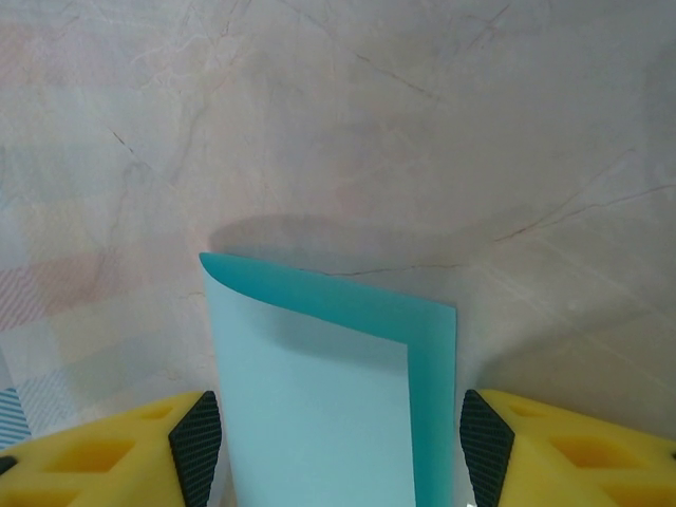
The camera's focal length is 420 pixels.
Which is nearer to the camera, would you say: pixel [76, 275] or pixel [150, 434]?
1: pixel [150, 434]
2: pixel [76, 275]

1

Could you estimate how far pixel [82, 327] is from the camera?
1: 110.7 centimeters
2: 28.5 centimeters
3: 218.3 centimeters
4: 56.1 centimeters

2

distance camera pixel [279, 19]
1: 10.2 centimeters
2: 29.6 centimeters
3: 17.4 centimeters
4: 6.0 centimeters

1

Of pixel [241, 185] and pixel [654, 325], which has the smaller depth?
1: pixel [654, 325]
2: pixel [241, 185]

1

Estimate the distance between the camera and pixel [292, 35].
1: 5.0 centimeters
2: 10.1 centimeters
3: 20.5 centimeters
4: 41.5 centimeters

2

